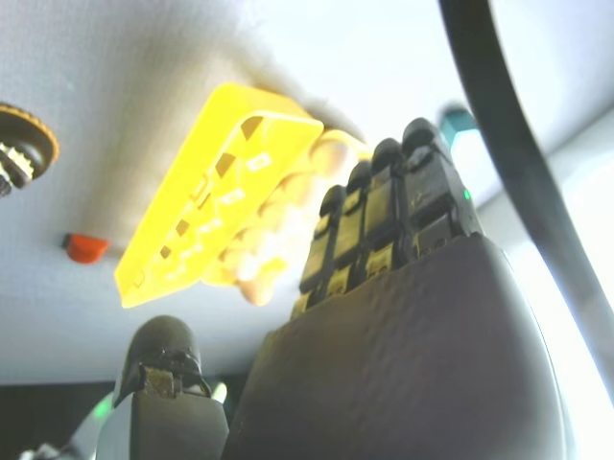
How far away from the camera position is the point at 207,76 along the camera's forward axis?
8.23 inches

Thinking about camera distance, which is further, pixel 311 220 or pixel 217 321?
pixel 217 321

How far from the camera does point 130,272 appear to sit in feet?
0.907

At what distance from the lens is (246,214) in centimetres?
28.1

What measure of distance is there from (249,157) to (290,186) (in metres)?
0.055

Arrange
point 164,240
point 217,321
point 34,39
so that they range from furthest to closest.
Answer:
point 217,321
point 164,240
point 34,39

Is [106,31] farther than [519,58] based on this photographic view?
No

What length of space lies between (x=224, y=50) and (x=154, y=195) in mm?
131

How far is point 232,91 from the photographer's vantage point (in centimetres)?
19.5

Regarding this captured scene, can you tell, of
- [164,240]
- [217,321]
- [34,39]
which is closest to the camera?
[34,39]

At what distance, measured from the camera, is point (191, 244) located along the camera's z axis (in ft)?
0.938

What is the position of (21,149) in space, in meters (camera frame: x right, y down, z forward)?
(-0.193, -0.060, 0.194)

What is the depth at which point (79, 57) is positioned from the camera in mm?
177

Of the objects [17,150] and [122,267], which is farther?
[122,267]

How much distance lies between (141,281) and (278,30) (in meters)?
0.223

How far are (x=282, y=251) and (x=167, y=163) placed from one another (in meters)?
0.132

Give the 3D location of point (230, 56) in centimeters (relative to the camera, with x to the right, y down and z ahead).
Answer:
(-6.3, -12.2, 20.4)

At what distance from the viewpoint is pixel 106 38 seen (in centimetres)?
17.5

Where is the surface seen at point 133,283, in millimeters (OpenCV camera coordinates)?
(-167, 33, 271)

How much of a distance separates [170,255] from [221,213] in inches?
2.48

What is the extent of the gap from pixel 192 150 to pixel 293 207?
0.336 feet

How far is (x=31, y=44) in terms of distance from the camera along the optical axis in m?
0.165

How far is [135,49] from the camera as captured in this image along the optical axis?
18.4cm
